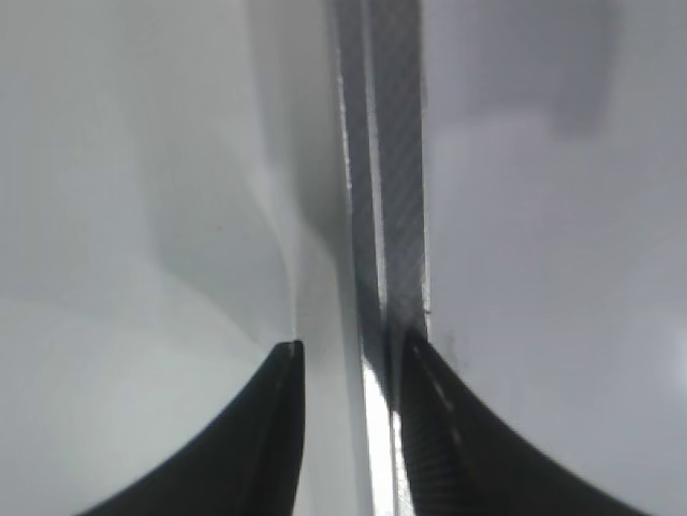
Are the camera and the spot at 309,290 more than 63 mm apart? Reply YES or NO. YES
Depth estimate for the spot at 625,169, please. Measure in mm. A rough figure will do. It's roughly 107 mm from the lens.
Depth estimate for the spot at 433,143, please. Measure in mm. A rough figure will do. About 107 mm.
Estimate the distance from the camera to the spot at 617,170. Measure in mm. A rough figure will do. It's 108 mm away.
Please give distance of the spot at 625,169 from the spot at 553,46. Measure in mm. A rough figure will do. Close to 29 mm.
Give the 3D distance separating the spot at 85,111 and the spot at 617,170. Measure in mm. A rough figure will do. Approximately 109 mm.
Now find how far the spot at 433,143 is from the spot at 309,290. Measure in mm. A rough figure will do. roughly 42 mm
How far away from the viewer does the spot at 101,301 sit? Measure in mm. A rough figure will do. Approximately 121 mm.
